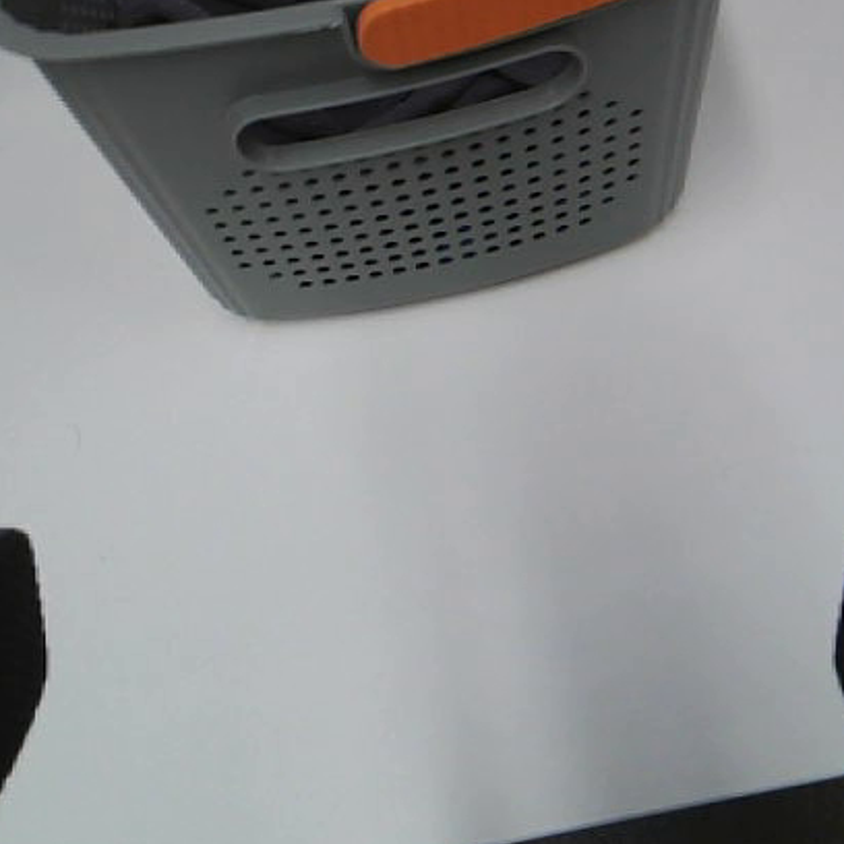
range to the grey perforated basket near (524, 183) from gripper tips:
29.3cm.
